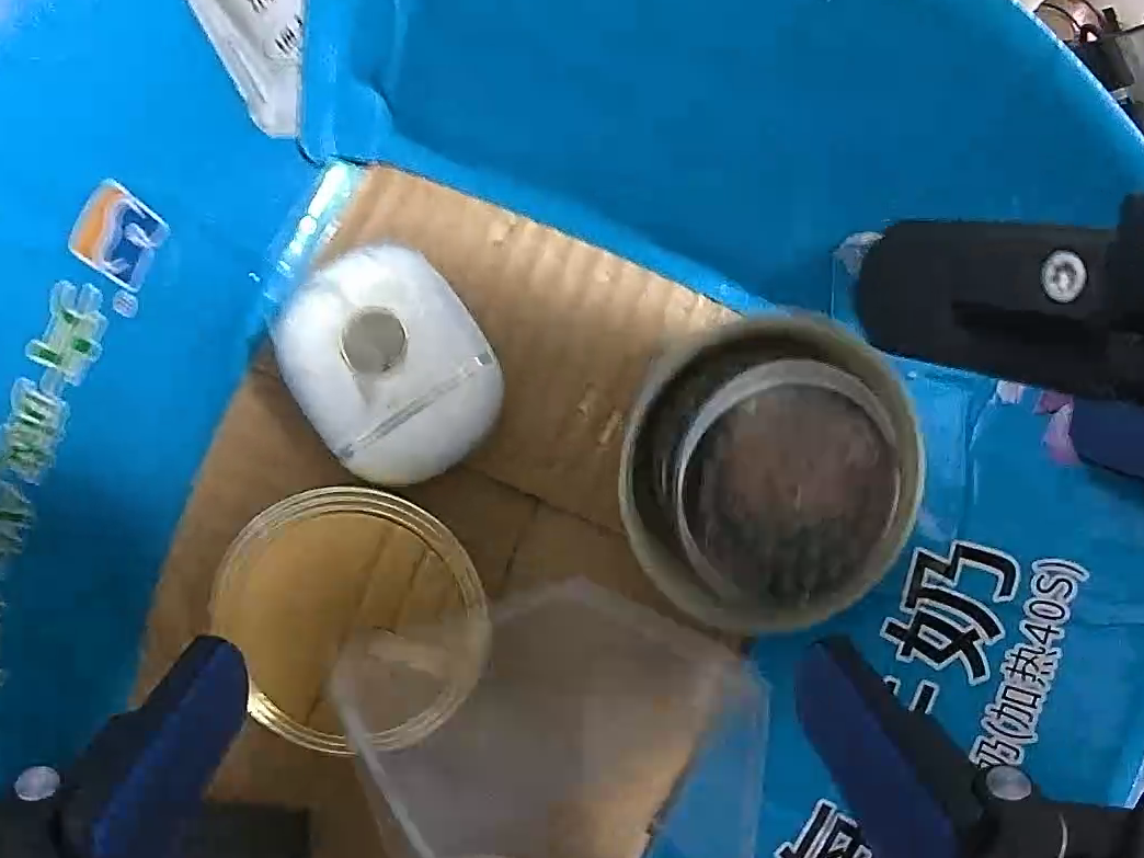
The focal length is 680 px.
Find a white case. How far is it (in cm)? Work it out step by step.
Pixel: (393, 366)
Edges: (318, 271), (459, 459)
Apparent size = √((459 - 318)² + (459 - 271)²) = 235 px
Real size ≈ 5.5 cm
Depth = focal length · real size / apparent size = 680 · 5.5 / 235 = 15.9 cm
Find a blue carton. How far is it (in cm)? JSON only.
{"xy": [624, 26], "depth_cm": 12.9}
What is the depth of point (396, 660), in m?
0.144
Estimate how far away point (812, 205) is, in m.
0.154
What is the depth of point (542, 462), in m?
0.176
